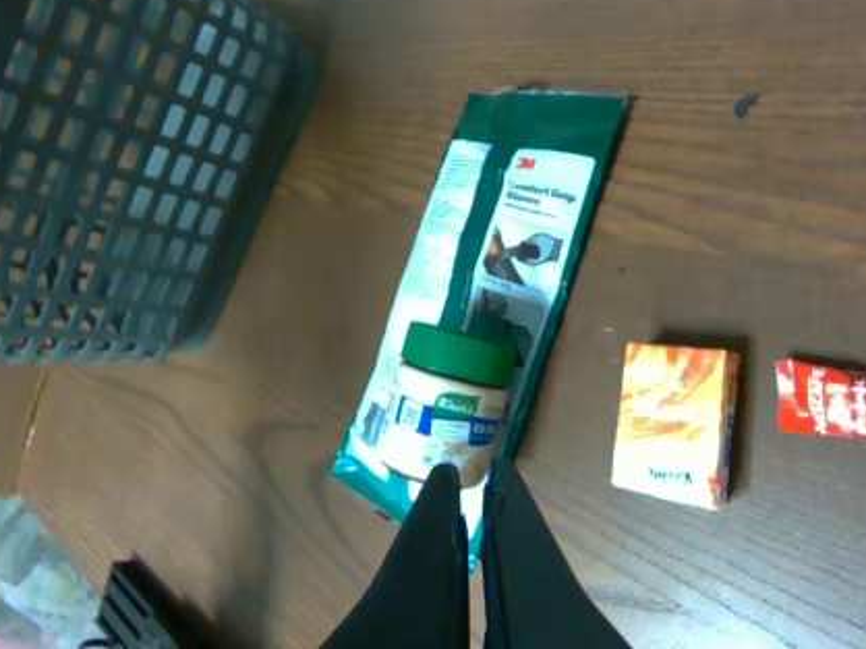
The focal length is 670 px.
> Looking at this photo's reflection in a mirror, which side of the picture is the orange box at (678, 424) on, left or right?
left
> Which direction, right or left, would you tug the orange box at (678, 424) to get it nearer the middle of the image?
left
